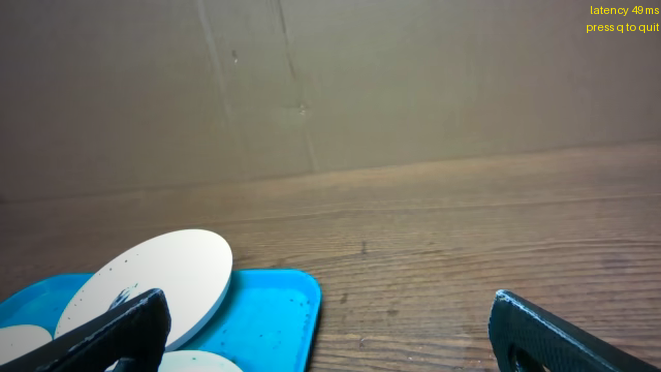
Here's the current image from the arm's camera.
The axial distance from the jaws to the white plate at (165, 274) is 25.5 centimeters.
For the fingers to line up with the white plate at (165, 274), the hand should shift 20.1 centimeters left.
